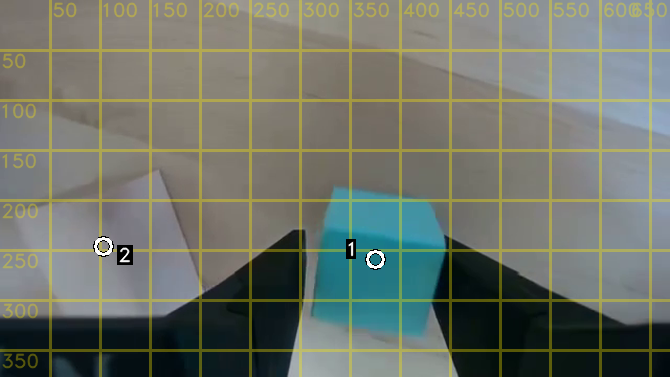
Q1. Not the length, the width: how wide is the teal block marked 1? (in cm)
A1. 3.1 centimetres

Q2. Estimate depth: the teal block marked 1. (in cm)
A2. 8.5 centimetres

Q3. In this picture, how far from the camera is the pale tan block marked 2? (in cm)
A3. 10.0 centimetres

